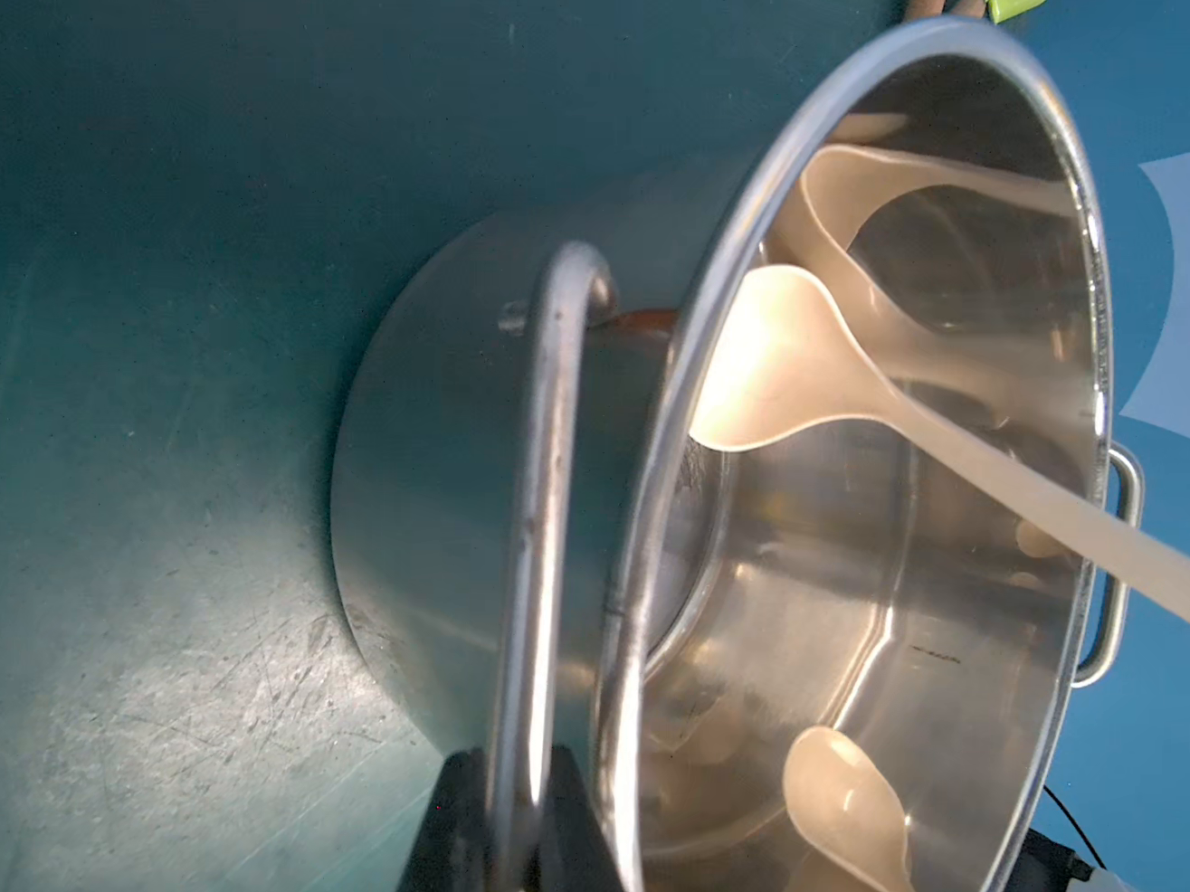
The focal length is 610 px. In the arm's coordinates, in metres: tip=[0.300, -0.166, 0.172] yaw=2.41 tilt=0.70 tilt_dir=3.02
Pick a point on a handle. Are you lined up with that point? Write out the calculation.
Handle: at (506, 796)
Going straight down, the gripper lands at: (281, 497)
Gap right in the image ~ -0.012 m, after correcting for the viewing angle (in raw pixels, the point is right of the landing spot)
Gap up in the image ~ 0.005 m, after correcting for the viewing angle (in raw pixels, the point is below the landing spot)
Image right, in the arm's axes = (cos(yaw), sin(yaw)) = (cos(2.41), sin(2.41)) = (-0.744, 0.668)
Image up, in the arm's axes = (-sin(yaw), cos(yaw)) = (-0.668, -0.744)
Move = gap right * image right + gap up * image up = -0.012 * (-0.744, 0.668) + 0.005 * (-0.668, -0.744) = (0.006, -0.012) m
Goal = tip + move = (0.300, -0.166) + (0.006, -0.012) = (0.306, -0.178) m
Length of the move = sqrt(0.006**2 + (-0.012)**2) = 0.013 m
Lined up (within 0.02 m)? 0.013 < 0.02, so yes
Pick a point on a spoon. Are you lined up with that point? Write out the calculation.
Spoon: at (844, 804)
Going straight down, the gripper lands at: (281, 497)
Gap right in the image ~ 0.190 m
Gap up in the image ~ -0.125 m
Image right, in the arm's axes = (cos(yaw), sin(yaw)) = (cos(2.41), sin(2.41)) = (-0.744, 0.668)
Image up, in the arm's axes = (-sin(yaw), cos(yaw)) = (-0.668, -0.744)
Move = gap right * image right + gap up * image up = 0.190 * (-0.744, 0.668) + (-0.125) * (-0.668, -0.744) = (-0.058, 0.220) m
Goal = tip + move = (0.300, -0.166) + (-0.058, 0.220) = (0.242, 0.054) m
Length of the move = sqrt((-0.058)**2 + 0.220**2) = 0.228 m
Lined up (within 0.02 m)? 0.228 >= 0.02, so no
